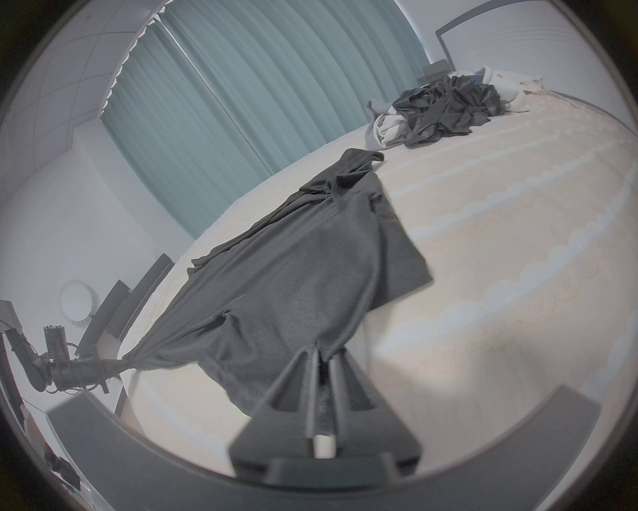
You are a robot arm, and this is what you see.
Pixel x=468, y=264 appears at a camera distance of 0.090 m.
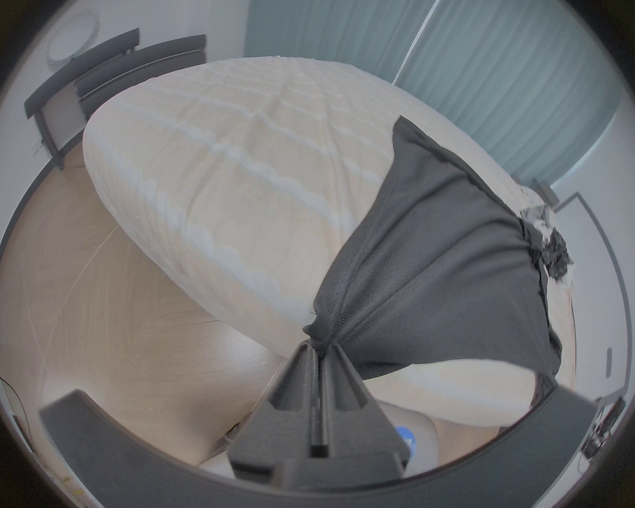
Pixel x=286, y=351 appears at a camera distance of 0.136 m.
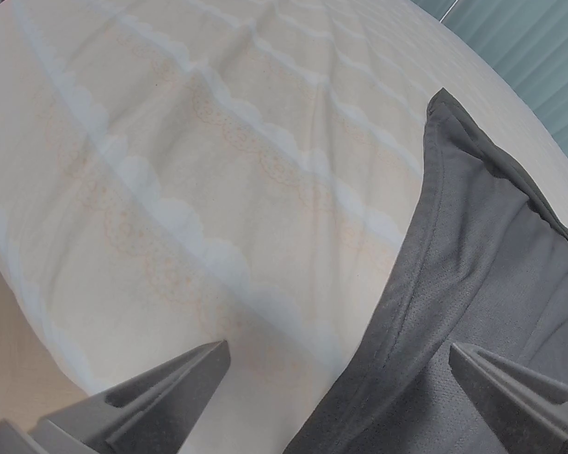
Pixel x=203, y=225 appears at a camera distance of 0.109 m.
